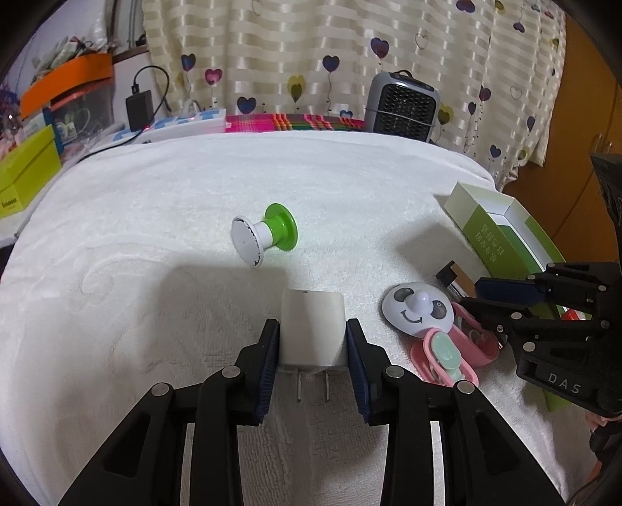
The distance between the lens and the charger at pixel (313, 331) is 10.6 centimetres.
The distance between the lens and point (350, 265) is 16.1 centimetres.
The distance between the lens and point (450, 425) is 5.6 centimetres.
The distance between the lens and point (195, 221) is 16.7 centimetres.
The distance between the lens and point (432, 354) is 10.6 centimetres.
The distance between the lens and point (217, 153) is 23.6 centimetres.
